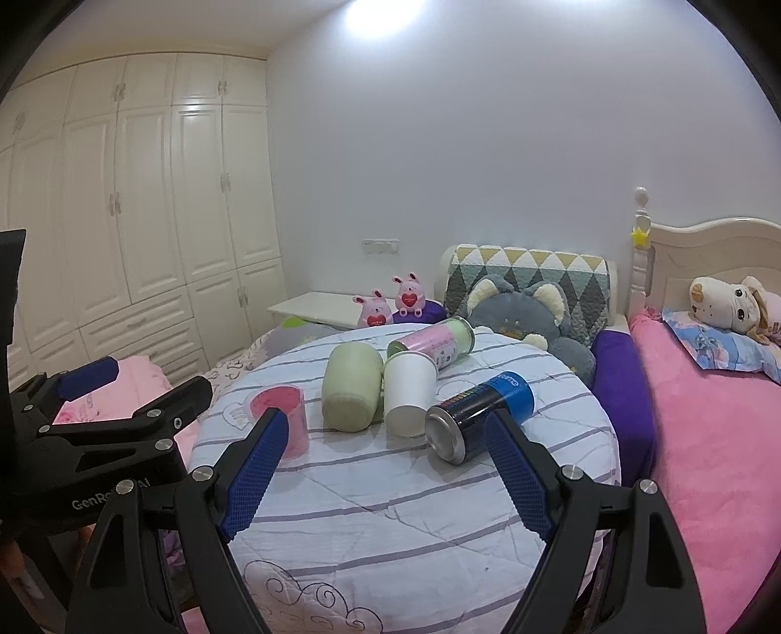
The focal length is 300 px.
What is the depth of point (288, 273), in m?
2.183
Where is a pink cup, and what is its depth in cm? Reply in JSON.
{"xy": [288, 399], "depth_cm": 30.4}
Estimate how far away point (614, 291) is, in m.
0.866
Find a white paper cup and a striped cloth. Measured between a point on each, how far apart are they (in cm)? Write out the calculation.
White paper cup: pixel (410, 373), depth ~ 35.3 cm
Striped cloth: pixel (378, 533), depth ~ 21.4 cm
Offset across the image ~ 12.7 cm
Depth offset = 35.3 - 21.4 = 13.9 cm
Total distance = sqrt(offset across the image**2 + depth offset**2) = sqrt(12.7**2 + 13.9**2) = 18.8 cm
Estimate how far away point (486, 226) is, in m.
1.235
